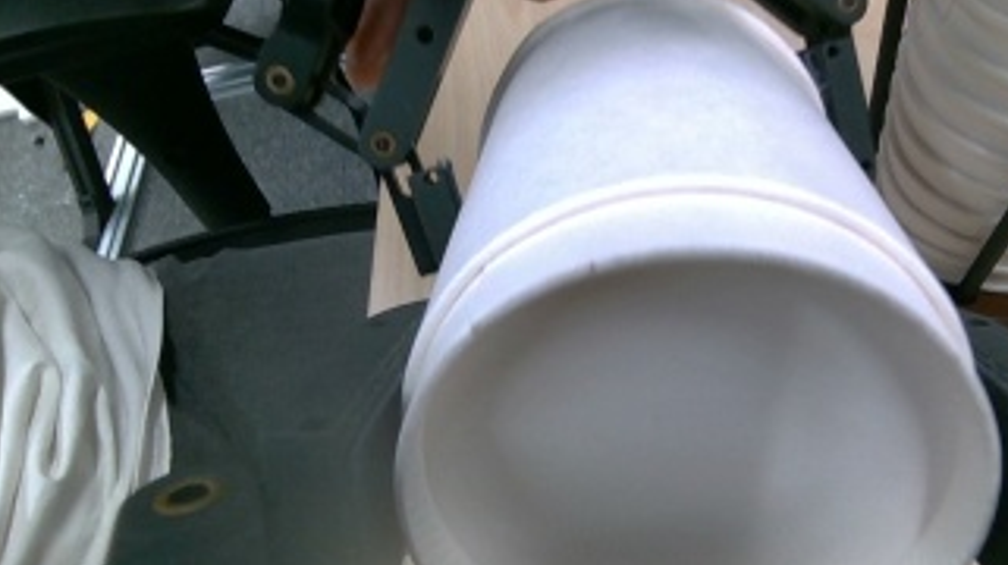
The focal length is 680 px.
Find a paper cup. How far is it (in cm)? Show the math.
Pixel: (698, 450)
Endpoints: (422, 332), (962, 332)
Size in pixels = 962 - 422 = 540 px
Actual size ≈ 5.5 cm
Distance from the camera = focal length · actual size / size in pixels = 680 · 5.5 / 540 = 6.9 cm
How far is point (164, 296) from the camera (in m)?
0.404
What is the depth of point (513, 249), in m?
0.068
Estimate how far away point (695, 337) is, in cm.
6.7
